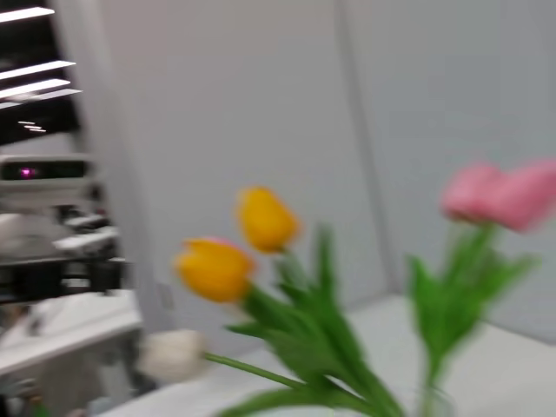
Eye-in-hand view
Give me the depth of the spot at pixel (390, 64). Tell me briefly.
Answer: 0.845 m, roughly.
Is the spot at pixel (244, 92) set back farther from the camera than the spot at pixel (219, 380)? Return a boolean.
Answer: True
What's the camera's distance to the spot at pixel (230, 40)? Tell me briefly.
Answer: Its depth is about 0.852 m.
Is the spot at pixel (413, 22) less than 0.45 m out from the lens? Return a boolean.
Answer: False
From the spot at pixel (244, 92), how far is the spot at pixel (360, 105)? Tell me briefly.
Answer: I'd say 0.206 m.
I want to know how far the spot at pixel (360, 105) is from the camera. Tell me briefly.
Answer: The spot at pixel (360, 105) sits about 0.925 m away.
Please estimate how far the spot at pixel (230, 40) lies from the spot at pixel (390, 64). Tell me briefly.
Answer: Roughly 0.253 m.
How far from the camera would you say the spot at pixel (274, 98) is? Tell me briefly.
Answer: 0.882 m, roughly.
